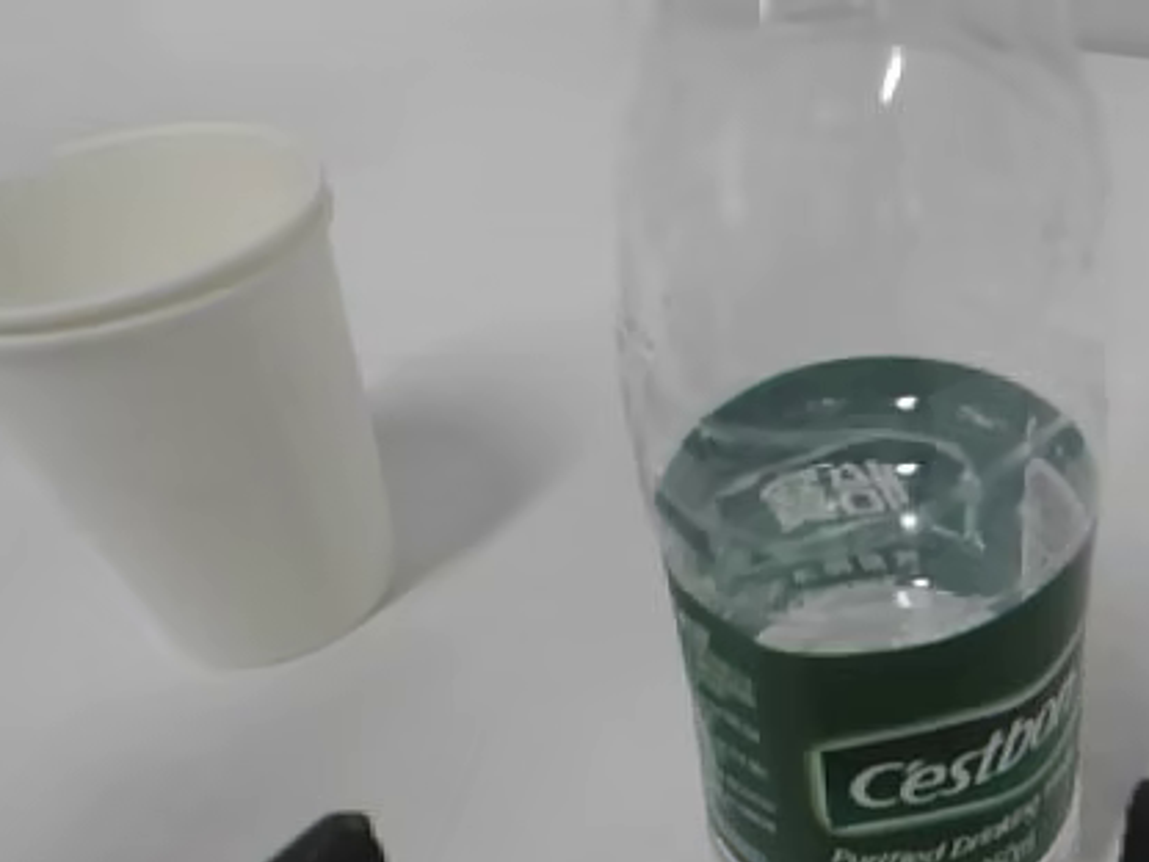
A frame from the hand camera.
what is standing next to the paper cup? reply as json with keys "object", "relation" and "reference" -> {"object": "bottle", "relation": "next to", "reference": "paper cup"}
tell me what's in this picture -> a white cup and a clear, partly filled water bottle with a green c'estbon label stand on a white surface, with dark gripper tips peeking in at the bottom edge.
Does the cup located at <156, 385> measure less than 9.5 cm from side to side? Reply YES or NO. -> YES
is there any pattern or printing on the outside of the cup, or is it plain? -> plain, no printing visible
